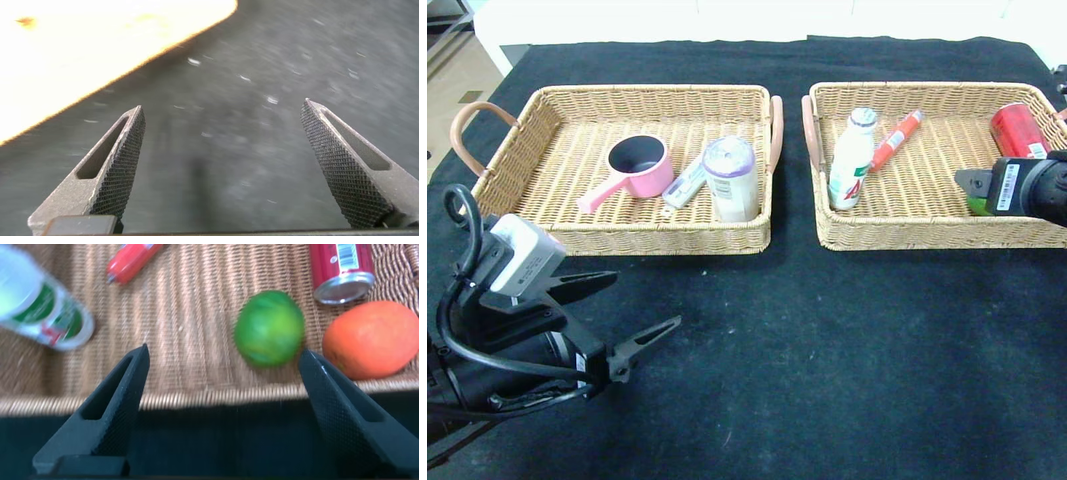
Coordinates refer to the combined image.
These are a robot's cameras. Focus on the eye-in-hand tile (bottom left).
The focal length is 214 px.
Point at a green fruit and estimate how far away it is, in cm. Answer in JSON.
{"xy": [269, 327], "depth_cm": 19.2}
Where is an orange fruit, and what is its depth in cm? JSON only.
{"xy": [370, 339], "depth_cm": 18.0}
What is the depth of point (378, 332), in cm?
17.7
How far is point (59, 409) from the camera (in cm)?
16.6
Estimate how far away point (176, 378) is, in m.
0.236
